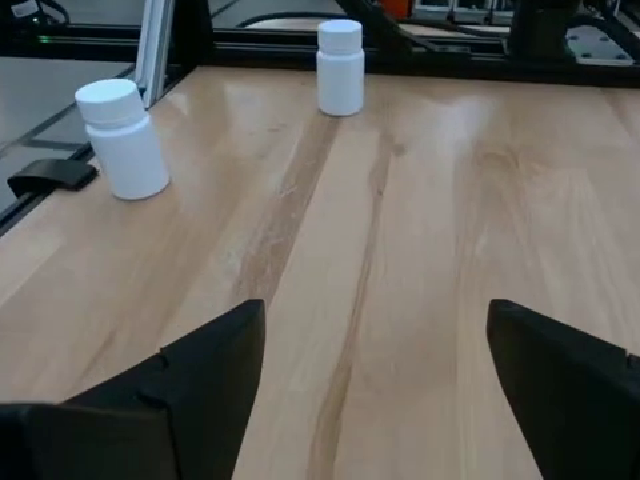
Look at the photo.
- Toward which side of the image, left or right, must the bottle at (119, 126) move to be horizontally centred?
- right
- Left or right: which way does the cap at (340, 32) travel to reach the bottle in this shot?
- left
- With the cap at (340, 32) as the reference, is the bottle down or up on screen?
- down
